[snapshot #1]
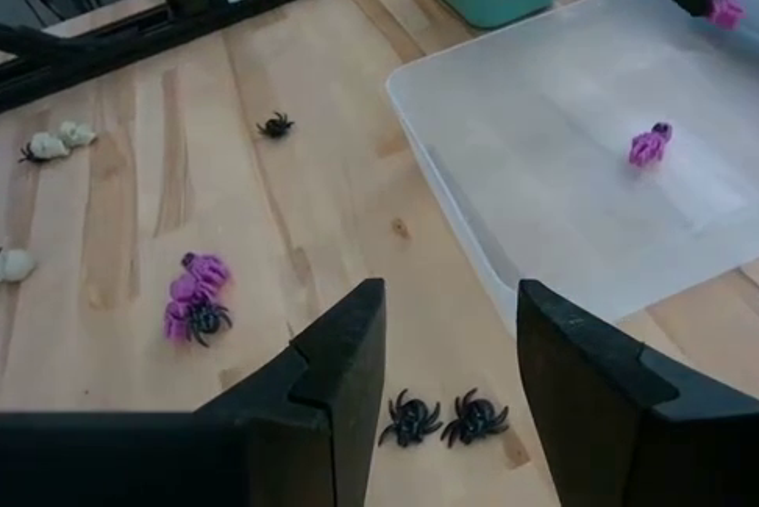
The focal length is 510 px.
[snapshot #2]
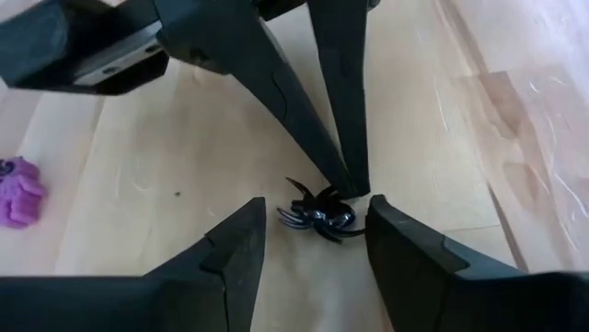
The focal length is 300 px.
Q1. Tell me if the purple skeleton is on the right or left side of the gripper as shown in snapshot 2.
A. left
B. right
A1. A.

